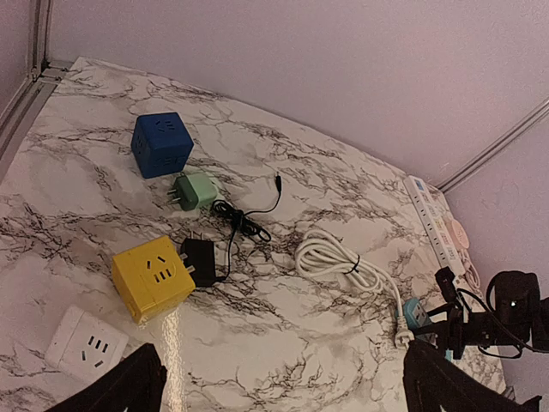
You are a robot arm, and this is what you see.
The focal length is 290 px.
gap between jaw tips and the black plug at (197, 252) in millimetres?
234
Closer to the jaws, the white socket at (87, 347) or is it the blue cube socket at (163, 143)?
white socket
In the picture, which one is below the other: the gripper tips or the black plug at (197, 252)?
the gripper tips
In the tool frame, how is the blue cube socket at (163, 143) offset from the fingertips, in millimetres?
left: 140, then up: 28, then forward: 260
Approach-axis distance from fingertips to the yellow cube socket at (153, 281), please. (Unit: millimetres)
123
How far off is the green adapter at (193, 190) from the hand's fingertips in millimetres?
286
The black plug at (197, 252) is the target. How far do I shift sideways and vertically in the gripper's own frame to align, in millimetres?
left: 92, then down: 82
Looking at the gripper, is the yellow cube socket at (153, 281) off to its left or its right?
left
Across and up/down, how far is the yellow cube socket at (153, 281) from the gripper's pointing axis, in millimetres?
left: 112, then down: 65
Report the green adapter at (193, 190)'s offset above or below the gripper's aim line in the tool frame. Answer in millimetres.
down: 34
